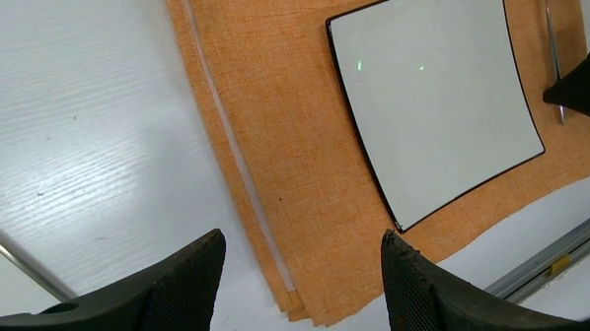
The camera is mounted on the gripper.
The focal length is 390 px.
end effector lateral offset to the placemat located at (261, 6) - 1.7 in to the left
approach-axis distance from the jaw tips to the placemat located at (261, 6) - 9.8 in
